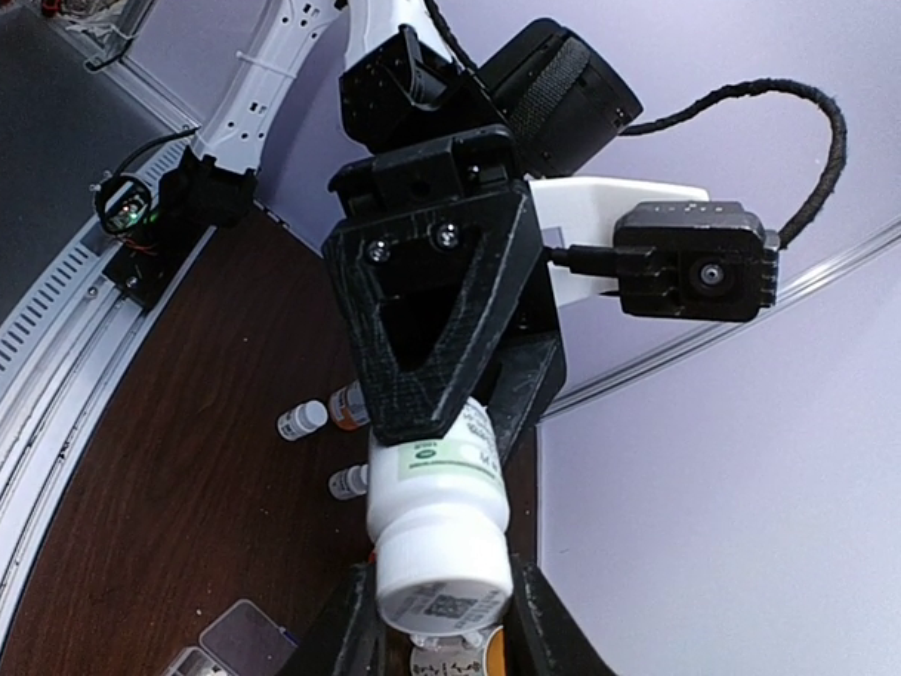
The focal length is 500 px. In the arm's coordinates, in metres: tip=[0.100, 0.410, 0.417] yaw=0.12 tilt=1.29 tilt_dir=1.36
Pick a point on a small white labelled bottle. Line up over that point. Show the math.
Small white labelled bottle: pixel (438, 509)
Going straight down, the gripper lands at: (81, 605)
Offset right in the image ≈ -0.013 m (measured in the arm's xy plane; from this camera angle, the point appears right of the landing spot)
Offset up in the image ≈ 0.012 m
Image right, in the arm's axes = (cos(yaw), sin(yaw)) = (cos(0.12), sin(0.12)) = (0.993, 0.120)
Image up, in the arm's axes = (-sin(yaw), cos(yaw)) = (-0.120, 0.993)
Move = offset right · image right + offset up · image up = -0.013 · (0.993, 0.120) + 0.012 · (-0.120, 0.993) = (-0.014, 0.010) m
Goal = tip + move = (0.100, 0.410) + (-0.014, 0.010) = (0.086, 0.420) m
Distance to move = √((-0.014)² + 0.010²) = 0.017 m
Lined up before the move (within 0.02 m)? 0.017 < 0.02, so yes
